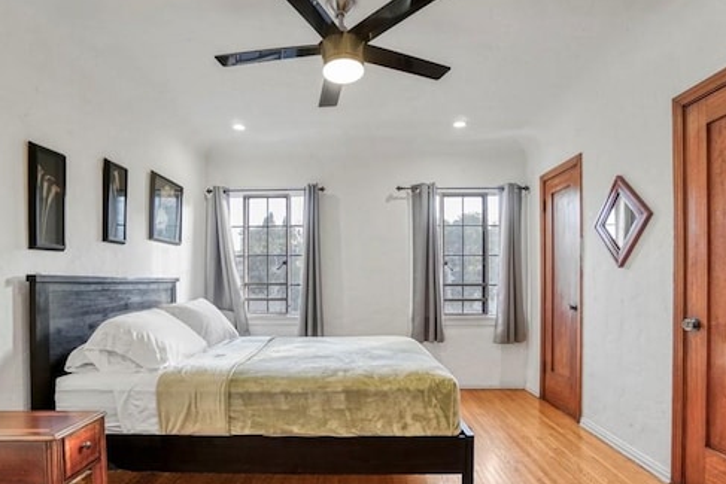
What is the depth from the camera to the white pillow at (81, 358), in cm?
237.7
